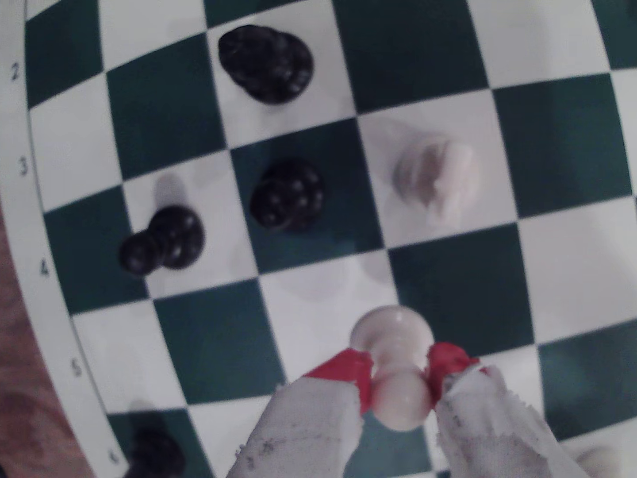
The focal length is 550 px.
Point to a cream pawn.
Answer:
(395, 341)

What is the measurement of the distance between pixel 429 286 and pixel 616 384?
0.070m

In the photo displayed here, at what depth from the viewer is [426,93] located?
0.463 ft

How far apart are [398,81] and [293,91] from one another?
1.12 inches

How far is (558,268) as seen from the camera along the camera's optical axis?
5.62 inches

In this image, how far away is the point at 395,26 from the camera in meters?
0.139

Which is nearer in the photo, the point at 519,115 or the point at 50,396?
the point at 519,115

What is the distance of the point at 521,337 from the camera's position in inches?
5.81

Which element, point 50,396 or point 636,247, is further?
point 50,396

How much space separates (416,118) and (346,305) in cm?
5.6

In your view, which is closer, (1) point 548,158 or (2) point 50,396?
(1) point 548,158

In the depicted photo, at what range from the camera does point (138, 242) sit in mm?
130

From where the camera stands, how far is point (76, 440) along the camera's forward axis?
18.2cm

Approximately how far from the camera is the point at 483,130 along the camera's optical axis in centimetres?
14.0

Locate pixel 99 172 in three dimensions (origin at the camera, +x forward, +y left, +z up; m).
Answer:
(0.160, 0.071, 0.021)

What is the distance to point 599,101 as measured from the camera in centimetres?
13.3

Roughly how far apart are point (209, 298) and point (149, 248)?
3.4 cm

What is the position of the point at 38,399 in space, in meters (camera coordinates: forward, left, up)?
(0.182, 0.117, -0.064)
